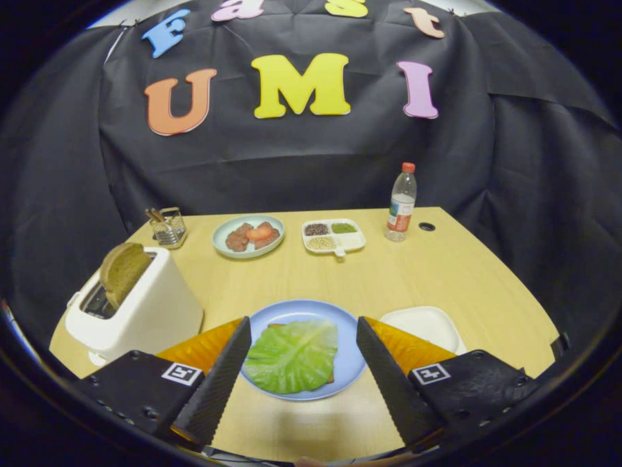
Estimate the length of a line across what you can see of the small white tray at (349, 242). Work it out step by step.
True size ≈ 16.4 cm
Edge pixels: (302, 240), (363, 236)
Size in pixels = sqrt((363 - 302)^2 + (240 - 236)^2) = 61 px
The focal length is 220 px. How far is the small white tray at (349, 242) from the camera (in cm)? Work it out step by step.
Distance from the camera = focal length * true size / size in pixels = 220 * 16.4 / 61 = 59.1 cm
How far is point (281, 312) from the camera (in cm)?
35.2
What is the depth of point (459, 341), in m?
0.250
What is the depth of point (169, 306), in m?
0.240
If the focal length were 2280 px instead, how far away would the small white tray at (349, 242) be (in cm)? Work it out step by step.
Distance from the camera = focal length * true size / size in pixels = 2280 * 16.4 / 61 = 613.0 cm
